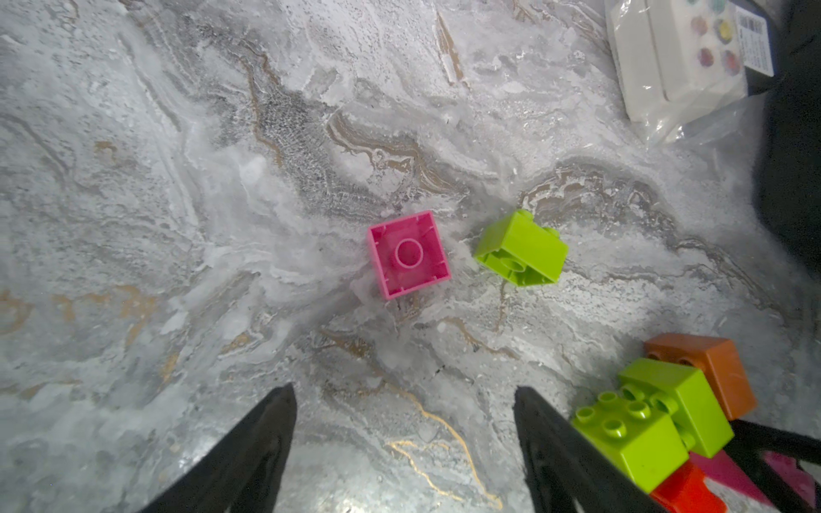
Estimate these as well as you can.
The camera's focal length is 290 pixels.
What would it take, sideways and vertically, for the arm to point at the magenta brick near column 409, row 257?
I'd say 0.2 cm right and 1.9 cm up.

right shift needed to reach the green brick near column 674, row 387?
Yes.

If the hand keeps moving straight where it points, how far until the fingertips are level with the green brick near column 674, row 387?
Estimated 3.1 cm.

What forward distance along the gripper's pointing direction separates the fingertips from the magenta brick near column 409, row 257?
Approximately 5.9 cm.

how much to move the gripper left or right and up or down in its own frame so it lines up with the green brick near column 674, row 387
The gripper should go 13.0 cm right and 3.3 cm down.

